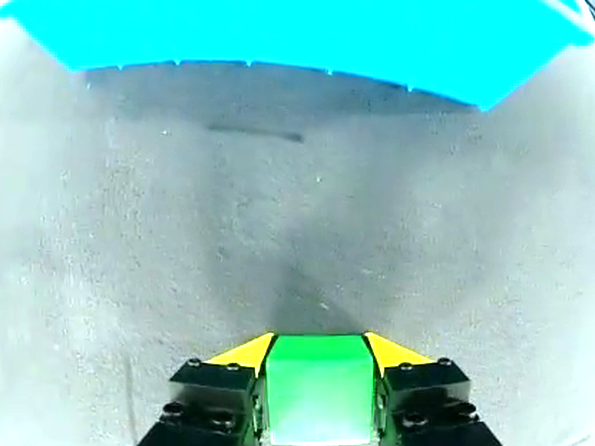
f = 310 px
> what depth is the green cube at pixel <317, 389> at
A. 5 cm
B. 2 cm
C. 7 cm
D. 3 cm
C
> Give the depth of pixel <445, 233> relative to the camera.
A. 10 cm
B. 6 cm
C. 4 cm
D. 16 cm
A
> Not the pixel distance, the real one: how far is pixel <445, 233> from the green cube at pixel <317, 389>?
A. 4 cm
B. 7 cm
B
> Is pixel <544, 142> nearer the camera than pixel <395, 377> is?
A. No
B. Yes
A
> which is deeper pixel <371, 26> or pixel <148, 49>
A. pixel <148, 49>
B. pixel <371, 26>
A
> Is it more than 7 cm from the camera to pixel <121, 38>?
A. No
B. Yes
B
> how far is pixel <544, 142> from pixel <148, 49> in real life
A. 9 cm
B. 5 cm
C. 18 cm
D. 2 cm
C
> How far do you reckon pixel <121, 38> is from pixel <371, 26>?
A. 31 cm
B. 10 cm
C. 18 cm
B
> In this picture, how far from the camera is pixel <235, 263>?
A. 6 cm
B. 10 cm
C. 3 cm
B
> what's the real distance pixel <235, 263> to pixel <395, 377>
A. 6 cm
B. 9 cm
A
